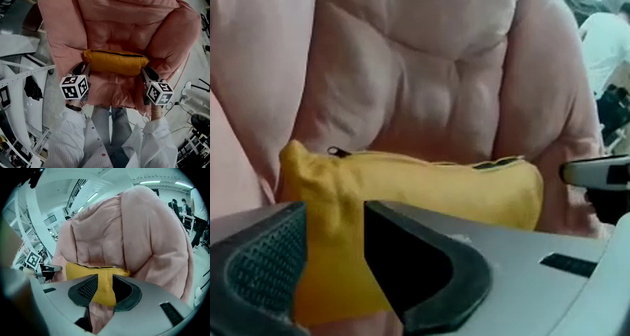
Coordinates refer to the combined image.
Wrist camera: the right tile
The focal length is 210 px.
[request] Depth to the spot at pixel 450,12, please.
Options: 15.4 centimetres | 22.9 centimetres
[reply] 22.9 centimetres
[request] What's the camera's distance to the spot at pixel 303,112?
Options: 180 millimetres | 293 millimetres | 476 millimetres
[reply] 180 millimetres
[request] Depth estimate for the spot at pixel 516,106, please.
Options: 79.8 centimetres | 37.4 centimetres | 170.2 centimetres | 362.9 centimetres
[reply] 37.4 centimetres
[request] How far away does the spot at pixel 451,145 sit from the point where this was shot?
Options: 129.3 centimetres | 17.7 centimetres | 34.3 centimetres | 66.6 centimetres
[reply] 34.3 centimetres
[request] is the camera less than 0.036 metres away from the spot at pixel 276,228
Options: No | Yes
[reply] No
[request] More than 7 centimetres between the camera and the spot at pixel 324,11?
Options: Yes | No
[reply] Yes
